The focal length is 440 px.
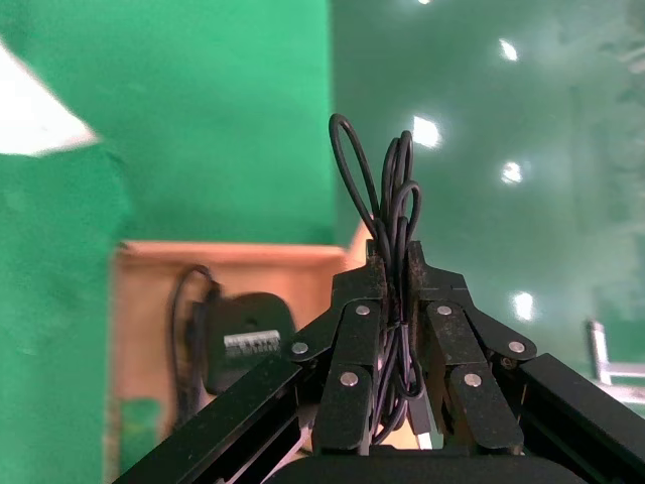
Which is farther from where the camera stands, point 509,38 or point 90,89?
point 509,38

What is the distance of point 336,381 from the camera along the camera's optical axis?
0.288 ft

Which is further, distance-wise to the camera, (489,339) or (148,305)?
(148,305)

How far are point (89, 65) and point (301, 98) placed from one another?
197 millimetres

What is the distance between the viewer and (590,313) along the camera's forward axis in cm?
189.7

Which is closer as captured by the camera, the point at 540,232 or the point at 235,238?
the point at 235,238

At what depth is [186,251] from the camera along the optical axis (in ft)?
1.157

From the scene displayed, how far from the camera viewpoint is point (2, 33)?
13.32 inches

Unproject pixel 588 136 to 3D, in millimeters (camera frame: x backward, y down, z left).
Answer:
(-2156, -549, -1379)

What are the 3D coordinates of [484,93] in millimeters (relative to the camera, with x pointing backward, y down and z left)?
(-1830, -638, -695)

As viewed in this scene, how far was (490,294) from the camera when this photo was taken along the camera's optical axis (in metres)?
1.627

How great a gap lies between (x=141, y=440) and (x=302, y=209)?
24.1 centimetres

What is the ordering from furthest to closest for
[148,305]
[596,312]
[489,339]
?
[596,312], [148,305], [489,339]

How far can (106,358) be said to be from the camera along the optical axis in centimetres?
32.7

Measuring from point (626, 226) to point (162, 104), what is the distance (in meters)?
2.460

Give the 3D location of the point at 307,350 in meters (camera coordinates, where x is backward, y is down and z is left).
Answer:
(-0.101, 0.025, 0.003)

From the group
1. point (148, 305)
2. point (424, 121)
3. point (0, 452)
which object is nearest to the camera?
point (0, 452)

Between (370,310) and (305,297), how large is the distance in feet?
1.038

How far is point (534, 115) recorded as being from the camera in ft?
6.477

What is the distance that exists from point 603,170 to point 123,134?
2442mm

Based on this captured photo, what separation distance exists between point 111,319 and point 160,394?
6.7cm

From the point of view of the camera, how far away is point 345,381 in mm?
88

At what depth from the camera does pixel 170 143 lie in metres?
0.386
